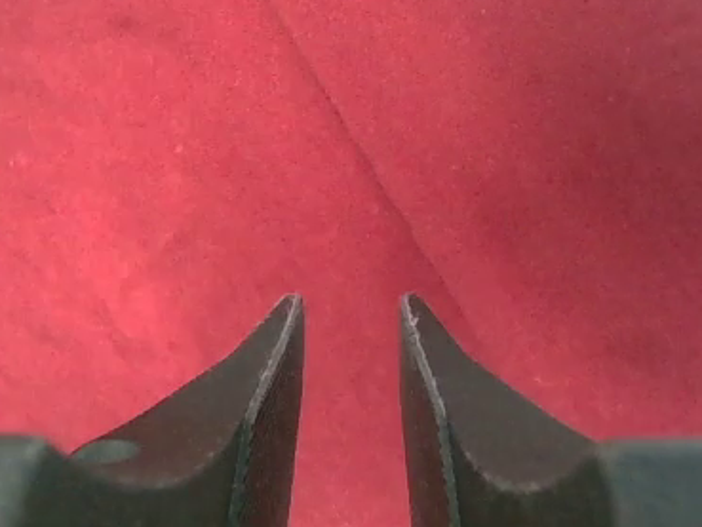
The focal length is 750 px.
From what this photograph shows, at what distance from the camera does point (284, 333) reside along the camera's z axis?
4.77 inches

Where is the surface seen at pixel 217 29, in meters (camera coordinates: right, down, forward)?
(-0.041, -0.072, 0.226)

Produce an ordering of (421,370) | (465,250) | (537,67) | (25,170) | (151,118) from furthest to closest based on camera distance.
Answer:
(25,170) > (151,118) > (465,250) > (537,67) > (421,370)

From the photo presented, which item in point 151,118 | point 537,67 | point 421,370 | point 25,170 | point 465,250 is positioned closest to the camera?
point 421,370

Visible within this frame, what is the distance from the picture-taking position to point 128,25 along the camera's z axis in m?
0.236

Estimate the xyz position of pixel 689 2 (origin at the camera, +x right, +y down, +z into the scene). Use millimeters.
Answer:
(83, -64, 177)

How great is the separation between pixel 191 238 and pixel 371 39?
9.1cm

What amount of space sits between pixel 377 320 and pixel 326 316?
1.7 centimetres

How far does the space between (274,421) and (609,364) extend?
13.8 cm

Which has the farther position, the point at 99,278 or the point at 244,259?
the point at 99,278

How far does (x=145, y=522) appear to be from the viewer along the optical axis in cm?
4.7

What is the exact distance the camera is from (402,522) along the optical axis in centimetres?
25.1

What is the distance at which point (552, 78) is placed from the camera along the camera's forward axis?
19.4cm

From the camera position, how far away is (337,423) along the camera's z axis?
9.82 inches

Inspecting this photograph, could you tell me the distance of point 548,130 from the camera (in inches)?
7.80

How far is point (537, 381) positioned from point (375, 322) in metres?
0.051

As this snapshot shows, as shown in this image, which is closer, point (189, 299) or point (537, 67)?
point (537, 67)

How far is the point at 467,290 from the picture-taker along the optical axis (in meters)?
0.219

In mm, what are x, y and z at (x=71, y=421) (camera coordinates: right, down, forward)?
(-109, 61, 295)

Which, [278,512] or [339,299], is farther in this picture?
[339,299]

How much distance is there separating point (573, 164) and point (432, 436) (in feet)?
0.423

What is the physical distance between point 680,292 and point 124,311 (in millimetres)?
183

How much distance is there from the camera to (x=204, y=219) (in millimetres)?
246
